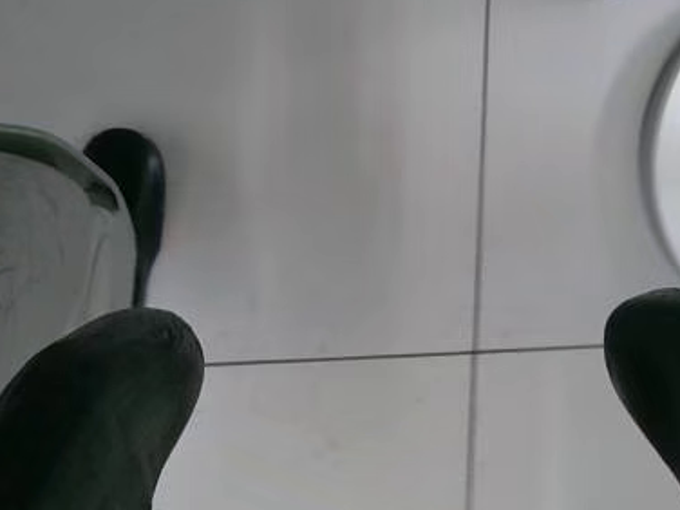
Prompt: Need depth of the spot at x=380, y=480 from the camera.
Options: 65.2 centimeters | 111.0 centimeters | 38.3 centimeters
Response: 65.2 centimeters

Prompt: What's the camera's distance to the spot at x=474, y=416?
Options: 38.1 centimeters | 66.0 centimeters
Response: 66.0 centimeters

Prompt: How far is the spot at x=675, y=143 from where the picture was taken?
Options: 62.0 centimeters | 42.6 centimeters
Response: 62.0 centimeters

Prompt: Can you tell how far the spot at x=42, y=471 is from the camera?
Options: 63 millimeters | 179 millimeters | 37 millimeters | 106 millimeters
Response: 63 millimeters

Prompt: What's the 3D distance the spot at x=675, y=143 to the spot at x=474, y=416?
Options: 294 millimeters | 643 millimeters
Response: 294 millimeters

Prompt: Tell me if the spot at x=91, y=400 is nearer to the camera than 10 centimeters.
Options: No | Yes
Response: Yes

